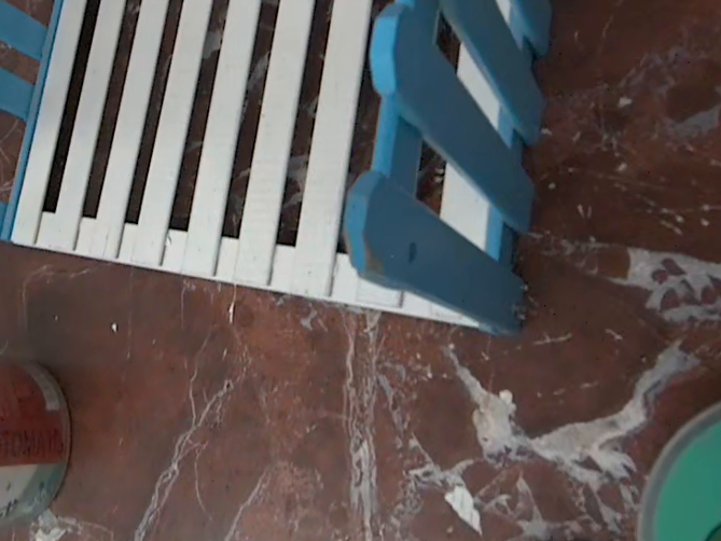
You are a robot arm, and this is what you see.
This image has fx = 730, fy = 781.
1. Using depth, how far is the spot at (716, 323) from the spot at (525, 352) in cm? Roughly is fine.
Just about 6 cm.
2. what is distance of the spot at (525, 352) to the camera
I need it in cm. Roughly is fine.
Around 32 cm.
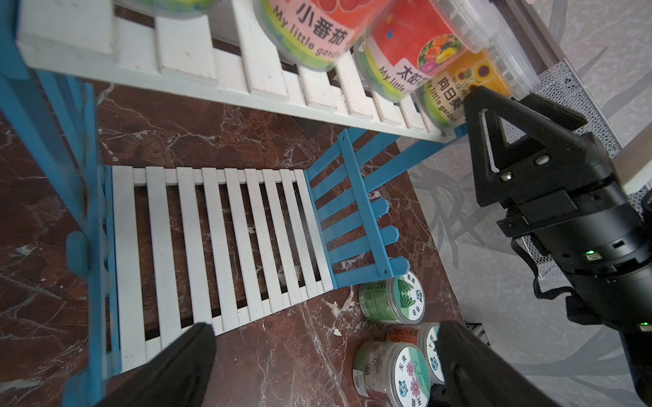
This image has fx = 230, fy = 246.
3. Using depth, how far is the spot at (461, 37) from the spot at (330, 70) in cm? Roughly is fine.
Just about 7 cm.
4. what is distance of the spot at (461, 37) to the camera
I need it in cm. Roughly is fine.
Around 12 cm.
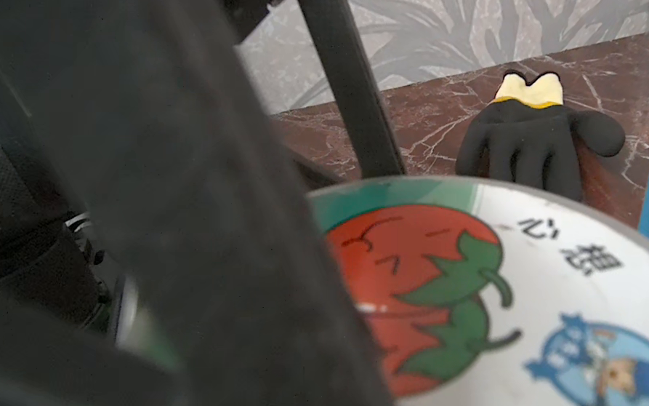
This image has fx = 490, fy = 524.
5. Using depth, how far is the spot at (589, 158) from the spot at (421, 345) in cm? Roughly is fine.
Just about 40 cm.
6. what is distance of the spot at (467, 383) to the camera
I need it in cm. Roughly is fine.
Around 6 cm.
